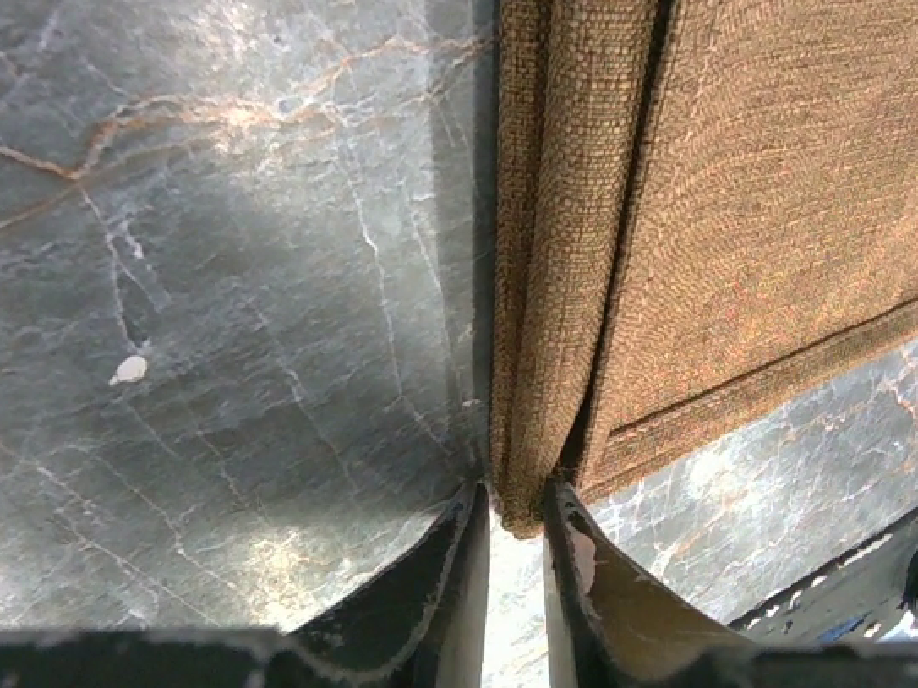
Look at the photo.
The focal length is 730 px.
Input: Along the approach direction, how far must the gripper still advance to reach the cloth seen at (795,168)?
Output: 2.0 in.
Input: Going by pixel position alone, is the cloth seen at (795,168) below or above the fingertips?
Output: Above.
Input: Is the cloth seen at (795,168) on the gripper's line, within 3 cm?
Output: No.
